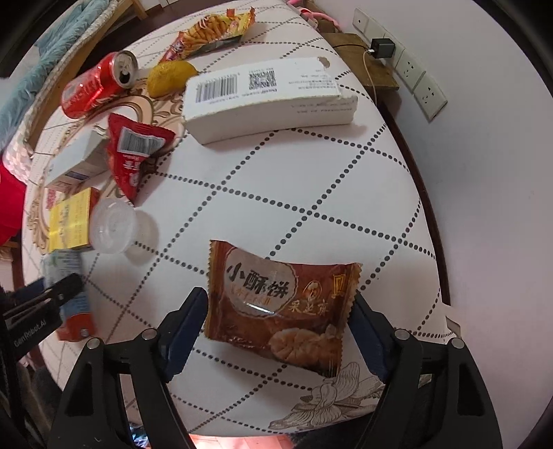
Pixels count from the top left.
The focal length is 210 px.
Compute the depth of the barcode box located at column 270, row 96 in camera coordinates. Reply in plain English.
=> Its depth is about 11.0 centimetres.
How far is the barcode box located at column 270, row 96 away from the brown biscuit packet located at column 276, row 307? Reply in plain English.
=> Estimated: 12.2 centimetres.
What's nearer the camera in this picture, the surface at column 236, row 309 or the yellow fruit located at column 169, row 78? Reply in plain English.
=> The surface at column 236, row 309, by the look of it.
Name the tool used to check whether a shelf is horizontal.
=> A spirit level
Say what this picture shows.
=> Black gripper fingers are positioned around a brown packet on a patterned table, with boxes, packets, a can and other small items nearby.
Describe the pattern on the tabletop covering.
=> It is pale with dark dotted lines crossing in a diamond lattice.
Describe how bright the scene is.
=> Brightly and evenly lit
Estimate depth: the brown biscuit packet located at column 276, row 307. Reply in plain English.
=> The camera is 11.1 centimetres from the brown biscuit packet located at column 276, row 307.
